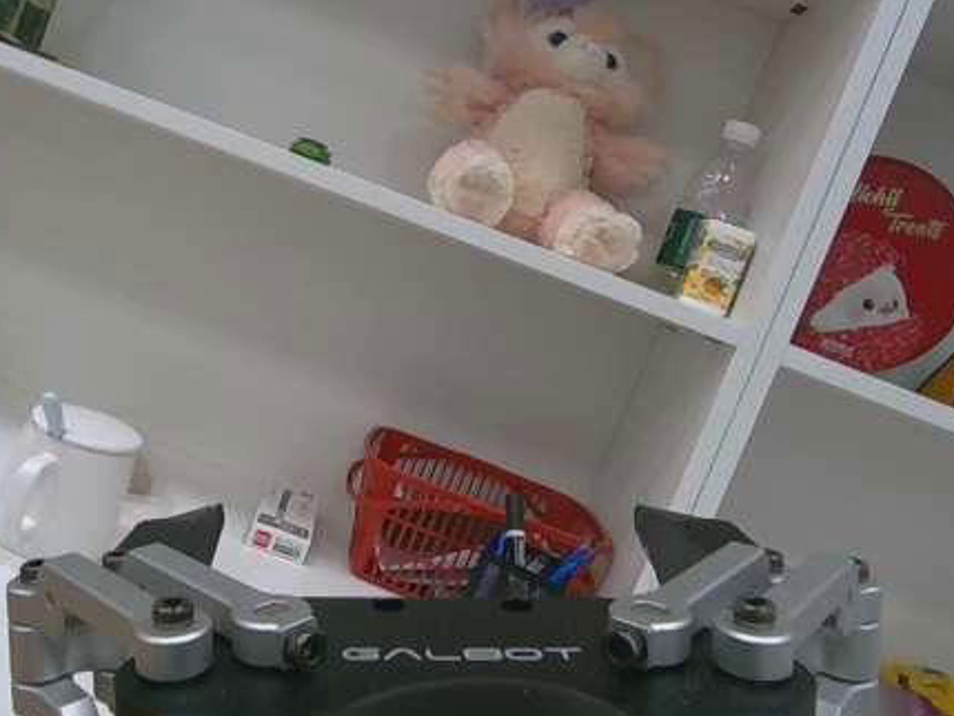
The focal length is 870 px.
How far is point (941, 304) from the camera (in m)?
0.858
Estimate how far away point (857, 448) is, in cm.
94.9
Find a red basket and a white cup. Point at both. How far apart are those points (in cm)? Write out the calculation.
Red basket: at (431, 504), depth ~ 77.8 cm
White cup: at (52, 506), depth ~ 61.9 cm
Gap in the image plane ~ 28.0 cm
Depth gap = 77.8 - 61.9 = 15.9 cm
Straight-line distance = sqrt(gap in the image plane**2 + depth gap**2) = sqrt(28.0**2 + 15.9**2) = 32.2 cm
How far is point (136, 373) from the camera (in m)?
0.976
